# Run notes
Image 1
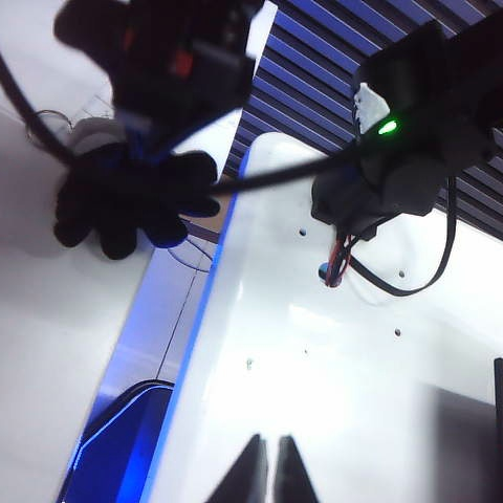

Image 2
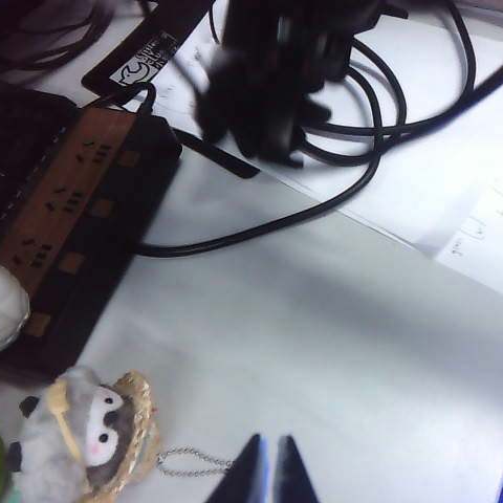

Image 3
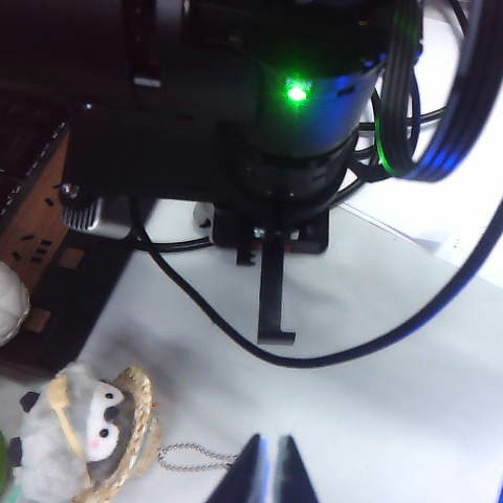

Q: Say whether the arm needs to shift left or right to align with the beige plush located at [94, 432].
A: In this image, the beige plush located at [94, 432] sits on the gripper's left.
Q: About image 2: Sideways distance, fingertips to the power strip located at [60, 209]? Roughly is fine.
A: Laterally, the power strip located at [60, 209] lies away from the gripper tips by 17 cm to the left.
